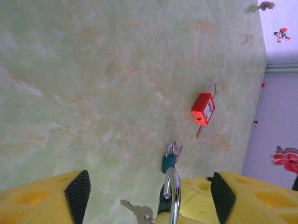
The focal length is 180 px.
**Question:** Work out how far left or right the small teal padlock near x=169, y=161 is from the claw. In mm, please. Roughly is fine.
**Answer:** Right 27 millimetres

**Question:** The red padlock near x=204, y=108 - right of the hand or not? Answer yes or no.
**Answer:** Yes

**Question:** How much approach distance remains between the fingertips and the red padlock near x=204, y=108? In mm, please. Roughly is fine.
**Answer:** 204 millimetres

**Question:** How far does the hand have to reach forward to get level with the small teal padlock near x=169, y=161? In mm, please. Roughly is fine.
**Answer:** 131 millimetres

